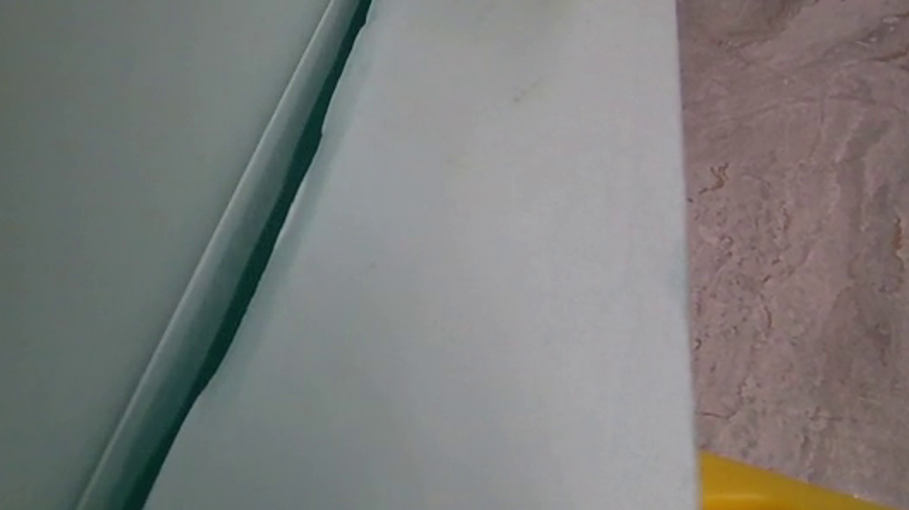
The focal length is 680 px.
Tell me which way, left or right, the TCP should go for the paper box located at (497, 244).
=> Right
need the TCP aimed at the paper box located at (497, 244), camera frame up or down?
=> Up
what is distance of the paper box located at (497, 244) to the camera
I need it in inches.
=> About 2.9 in
